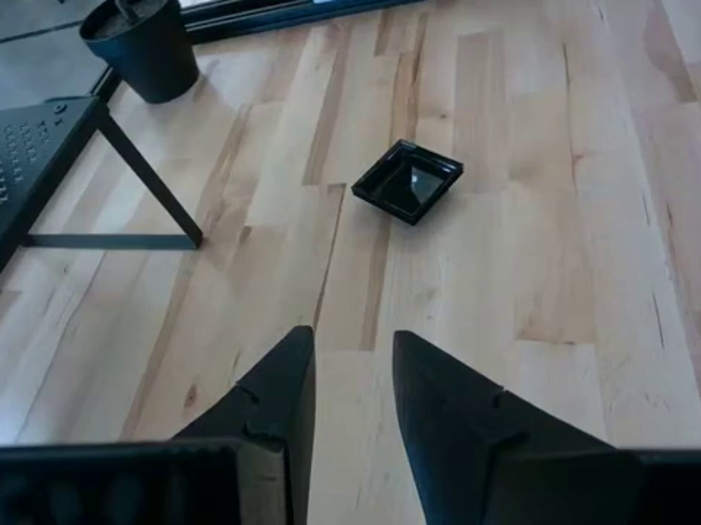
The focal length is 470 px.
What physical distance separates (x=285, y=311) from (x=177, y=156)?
25.1cm

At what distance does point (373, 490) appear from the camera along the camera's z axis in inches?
10.54

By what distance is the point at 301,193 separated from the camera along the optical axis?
16.52 inches

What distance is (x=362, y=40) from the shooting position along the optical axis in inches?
21.11

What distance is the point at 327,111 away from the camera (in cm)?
47.7

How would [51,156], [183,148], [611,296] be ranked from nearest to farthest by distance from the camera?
[51,156]
[611,296]
[183,148]

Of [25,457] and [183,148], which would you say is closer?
[25,457]

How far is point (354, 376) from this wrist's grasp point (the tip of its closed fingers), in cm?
20.7

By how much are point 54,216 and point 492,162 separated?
450 mm

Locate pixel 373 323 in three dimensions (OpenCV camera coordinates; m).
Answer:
(0.015, 0.042, 0.329)

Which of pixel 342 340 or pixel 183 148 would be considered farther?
pixel 183 148

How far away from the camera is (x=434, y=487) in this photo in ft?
0.264

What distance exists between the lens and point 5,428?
0.349m

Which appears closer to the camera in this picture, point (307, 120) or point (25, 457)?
point (25, 457)

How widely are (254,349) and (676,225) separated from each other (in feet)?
0.963

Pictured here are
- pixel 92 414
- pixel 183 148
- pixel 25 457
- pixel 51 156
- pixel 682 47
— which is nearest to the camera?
pixel 25 457

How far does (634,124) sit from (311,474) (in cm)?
34.6

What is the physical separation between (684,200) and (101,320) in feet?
1.471

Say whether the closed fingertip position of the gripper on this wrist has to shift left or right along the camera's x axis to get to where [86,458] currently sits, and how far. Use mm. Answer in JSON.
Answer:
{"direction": "left", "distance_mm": 22}

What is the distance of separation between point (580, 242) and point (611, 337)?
2.77 inches

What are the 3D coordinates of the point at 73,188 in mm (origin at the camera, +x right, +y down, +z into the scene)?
(-316, -84, 514)

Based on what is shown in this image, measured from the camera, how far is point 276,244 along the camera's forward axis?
392mm

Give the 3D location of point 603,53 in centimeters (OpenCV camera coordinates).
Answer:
(22.0, -18.3, 42.9)

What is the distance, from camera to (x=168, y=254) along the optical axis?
416 mm

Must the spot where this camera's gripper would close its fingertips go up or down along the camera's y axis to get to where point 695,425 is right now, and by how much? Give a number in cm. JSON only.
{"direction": "down", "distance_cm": 6.3}

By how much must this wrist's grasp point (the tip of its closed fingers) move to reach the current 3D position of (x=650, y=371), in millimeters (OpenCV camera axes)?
(164, 40, 162)

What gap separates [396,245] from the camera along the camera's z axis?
1.190 feet
